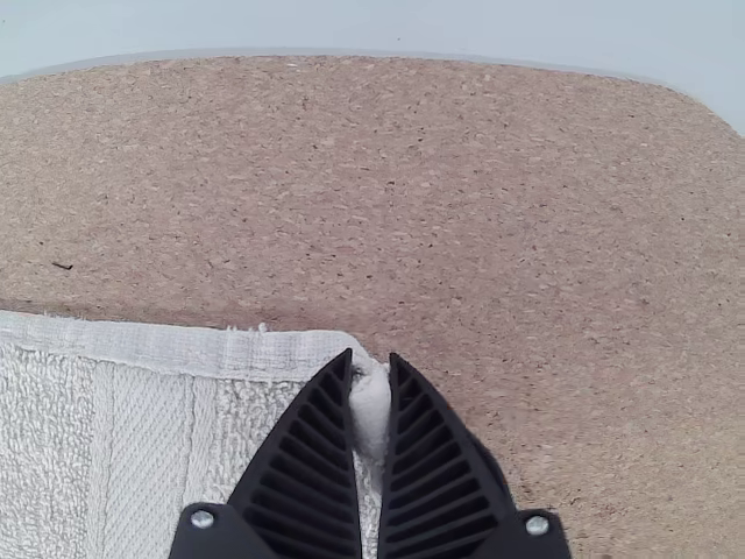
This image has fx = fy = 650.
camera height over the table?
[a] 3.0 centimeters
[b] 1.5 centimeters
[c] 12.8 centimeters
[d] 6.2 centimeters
c
